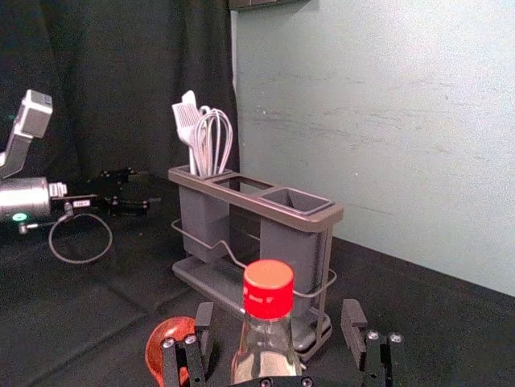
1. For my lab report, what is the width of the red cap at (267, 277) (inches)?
1.1 inches
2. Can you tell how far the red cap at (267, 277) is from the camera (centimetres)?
17.7 centimetres
